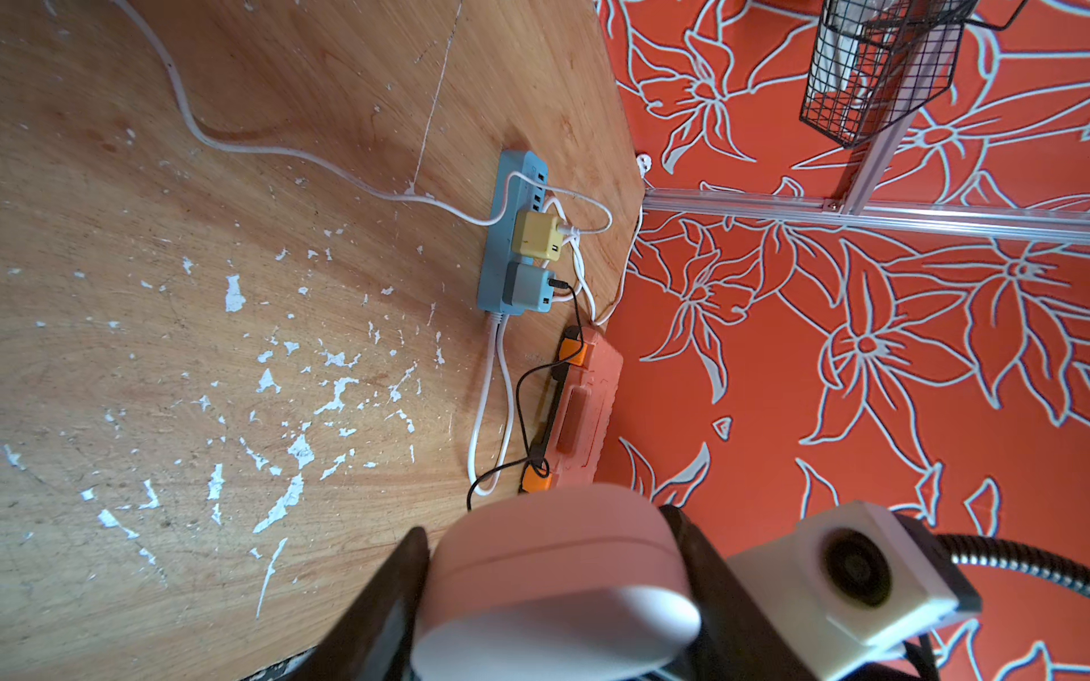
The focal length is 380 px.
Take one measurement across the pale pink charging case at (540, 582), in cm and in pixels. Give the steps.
Real size ≈ 5.0 cm
Edges: (426, 582), (687, 582)
Apparent size = 687 - 426 = 261 px
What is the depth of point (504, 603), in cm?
6.5
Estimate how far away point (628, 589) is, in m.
0.065
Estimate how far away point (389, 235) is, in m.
0.297
